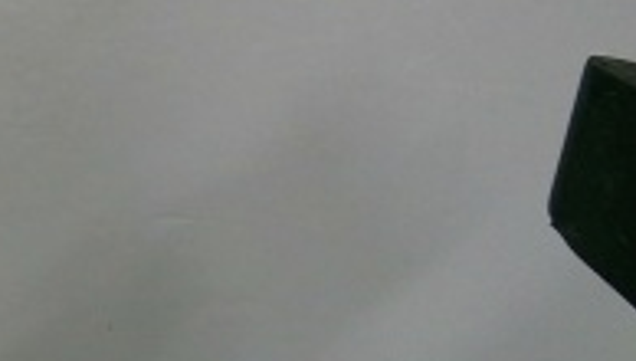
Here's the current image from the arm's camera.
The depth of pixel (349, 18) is 18.8 cm.
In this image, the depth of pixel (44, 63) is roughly 16.4 cm.
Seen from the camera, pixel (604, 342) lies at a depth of 16.8 cm.
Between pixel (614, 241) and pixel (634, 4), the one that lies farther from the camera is pixel (634, 4).
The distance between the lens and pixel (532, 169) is 18.1 cm.
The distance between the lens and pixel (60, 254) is 14.8 cm.
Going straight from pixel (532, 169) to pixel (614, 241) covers 9.5 cm.
